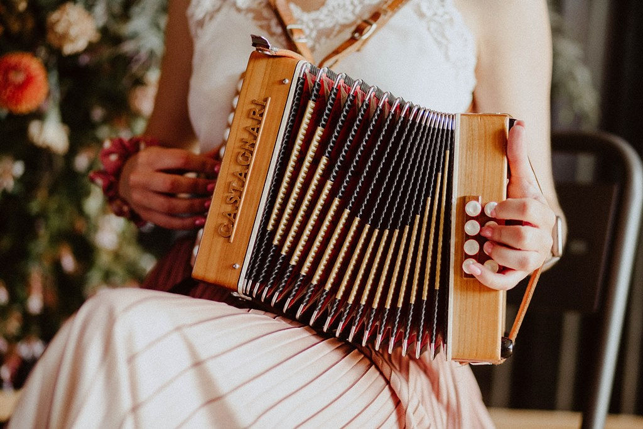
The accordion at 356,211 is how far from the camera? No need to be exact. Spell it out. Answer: eight hundred nine millimetres
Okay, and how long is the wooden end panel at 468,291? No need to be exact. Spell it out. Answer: two hundred forty-four millimetres
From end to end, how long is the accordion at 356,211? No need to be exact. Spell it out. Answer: three hundred seventy-three millimetres
